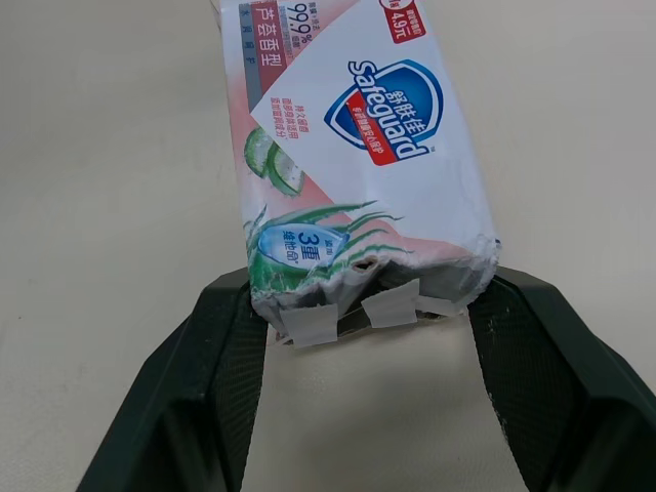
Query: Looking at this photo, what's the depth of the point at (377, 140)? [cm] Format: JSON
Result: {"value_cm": 8.9}
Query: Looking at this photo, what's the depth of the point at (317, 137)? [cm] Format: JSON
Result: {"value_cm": 9.0}
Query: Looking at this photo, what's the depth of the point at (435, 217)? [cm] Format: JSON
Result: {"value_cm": 7.6}
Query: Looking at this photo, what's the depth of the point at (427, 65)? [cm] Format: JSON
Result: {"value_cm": 10.0}
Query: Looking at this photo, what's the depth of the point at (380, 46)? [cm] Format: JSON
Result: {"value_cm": 10.4}
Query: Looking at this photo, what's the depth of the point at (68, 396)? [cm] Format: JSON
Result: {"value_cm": 10.3}
